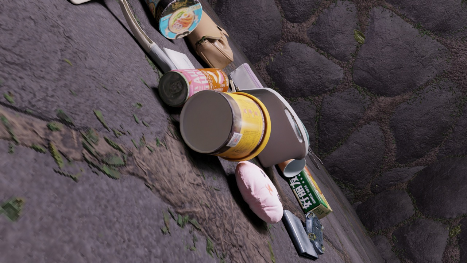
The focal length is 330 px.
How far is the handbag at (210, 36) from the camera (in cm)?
99.2
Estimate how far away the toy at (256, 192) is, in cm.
60.6
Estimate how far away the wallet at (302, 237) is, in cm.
73.7
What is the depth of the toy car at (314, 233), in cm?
83.4
